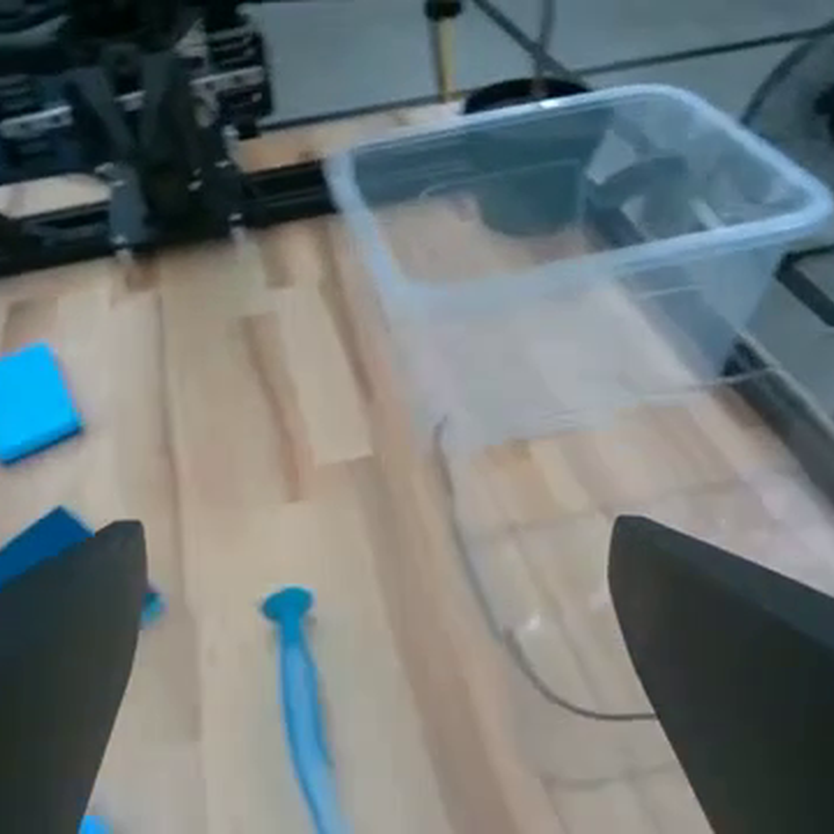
From the wrist camera view, how far is the blue brush at (288, 603) from the fingertips (millimetres)? Roughly is fine. Digits only.
Answer: 310
